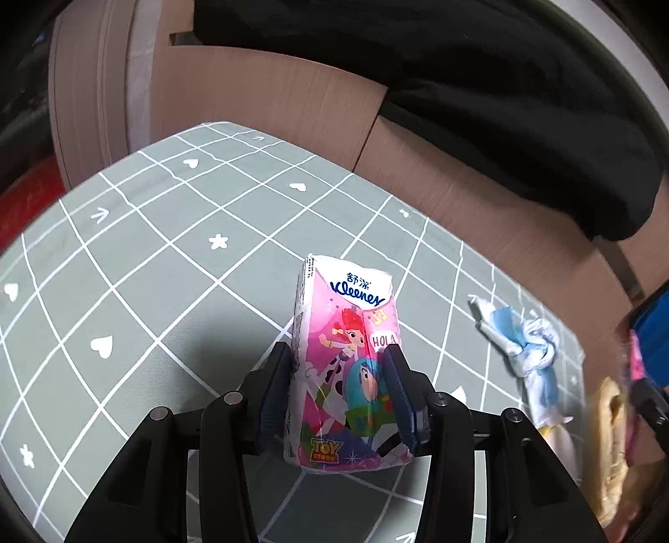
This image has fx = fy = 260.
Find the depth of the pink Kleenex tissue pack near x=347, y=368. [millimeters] 105 millimeters
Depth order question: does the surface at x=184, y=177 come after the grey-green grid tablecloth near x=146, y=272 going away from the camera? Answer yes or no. Yes
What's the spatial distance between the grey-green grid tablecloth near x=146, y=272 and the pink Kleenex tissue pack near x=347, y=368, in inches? 5 inches
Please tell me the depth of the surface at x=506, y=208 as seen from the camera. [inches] 9 inches
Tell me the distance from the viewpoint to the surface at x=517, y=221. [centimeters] 22 centimeters
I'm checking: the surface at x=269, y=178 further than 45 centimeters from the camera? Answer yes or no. No
